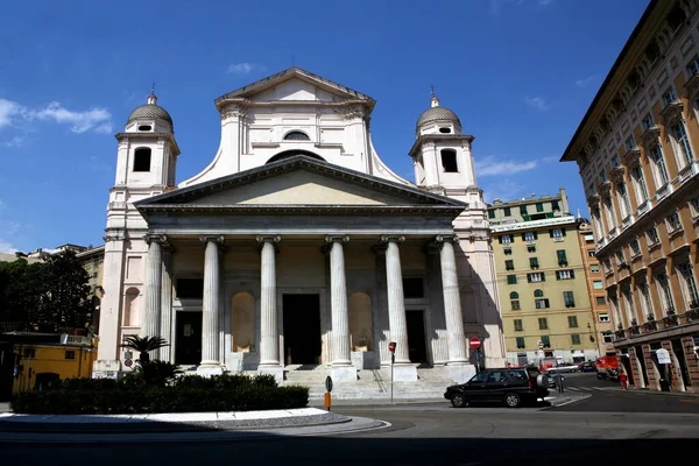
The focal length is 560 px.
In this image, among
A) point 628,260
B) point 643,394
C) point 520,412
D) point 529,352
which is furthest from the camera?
point 529,352

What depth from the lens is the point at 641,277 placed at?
31297 mm

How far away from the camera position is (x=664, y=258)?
27641 mm

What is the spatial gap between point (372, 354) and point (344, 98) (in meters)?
18.5

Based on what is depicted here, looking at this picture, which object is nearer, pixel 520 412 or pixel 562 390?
pixel 520 412

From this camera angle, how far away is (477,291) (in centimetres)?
3731

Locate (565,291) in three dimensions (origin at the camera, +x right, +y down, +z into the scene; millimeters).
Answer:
(25180, 6855, 65062)

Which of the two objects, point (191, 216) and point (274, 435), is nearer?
point (274, 435)

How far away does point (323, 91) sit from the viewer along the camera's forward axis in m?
40.7

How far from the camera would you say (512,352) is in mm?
65312

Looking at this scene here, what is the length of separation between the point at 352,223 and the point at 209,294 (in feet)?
28.9

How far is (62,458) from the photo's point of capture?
9102mm

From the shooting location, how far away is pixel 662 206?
2734 cm

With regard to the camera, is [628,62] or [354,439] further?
[628,62]

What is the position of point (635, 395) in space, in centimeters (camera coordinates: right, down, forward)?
(1355, 770, 2645)

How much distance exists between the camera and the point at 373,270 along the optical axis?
35250mm

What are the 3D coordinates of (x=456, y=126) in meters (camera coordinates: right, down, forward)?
(7.97, -7.97, 41.75)

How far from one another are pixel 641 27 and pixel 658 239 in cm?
1048

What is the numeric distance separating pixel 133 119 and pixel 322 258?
54.6 feet

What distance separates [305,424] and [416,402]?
1221 centimetres

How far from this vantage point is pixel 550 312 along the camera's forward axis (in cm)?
6488

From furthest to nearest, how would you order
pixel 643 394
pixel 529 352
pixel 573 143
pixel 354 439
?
pixel 529 352 → pixel 573 143 → pixel 643 394 → pixel 354 439

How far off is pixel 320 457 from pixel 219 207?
2315 cm
